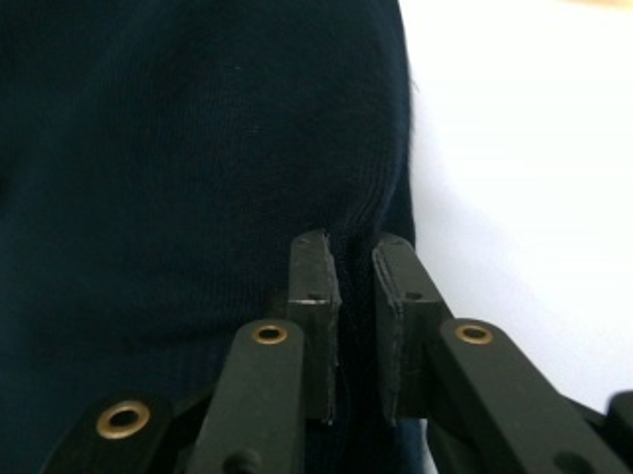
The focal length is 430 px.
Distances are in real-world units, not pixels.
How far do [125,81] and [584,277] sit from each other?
0.724 ft

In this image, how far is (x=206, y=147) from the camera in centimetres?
16.6

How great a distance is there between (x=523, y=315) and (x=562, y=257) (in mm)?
40

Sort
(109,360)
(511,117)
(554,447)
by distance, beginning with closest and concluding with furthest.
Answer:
(554,447)
(109,360)
(511,117)

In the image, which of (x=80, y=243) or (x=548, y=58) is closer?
(x=80, y=243)

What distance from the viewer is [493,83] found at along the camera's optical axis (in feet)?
0.925

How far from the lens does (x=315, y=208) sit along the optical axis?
5.63 inches

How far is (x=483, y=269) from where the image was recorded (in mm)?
201

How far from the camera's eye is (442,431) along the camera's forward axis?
7.1 cm

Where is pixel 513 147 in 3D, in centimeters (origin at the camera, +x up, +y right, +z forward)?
(5.2, 11.3, 24.8)

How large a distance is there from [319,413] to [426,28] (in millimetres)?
318

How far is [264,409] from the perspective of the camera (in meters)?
0.055

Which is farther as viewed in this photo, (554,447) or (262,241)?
(262,241)

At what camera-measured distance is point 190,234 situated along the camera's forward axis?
15.6cm

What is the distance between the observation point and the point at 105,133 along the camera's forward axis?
177 mm

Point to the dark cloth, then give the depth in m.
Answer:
(169,178), 0.166 m

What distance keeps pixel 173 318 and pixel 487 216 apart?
0.160 m

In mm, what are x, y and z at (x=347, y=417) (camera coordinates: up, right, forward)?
(-38, 6, 91)
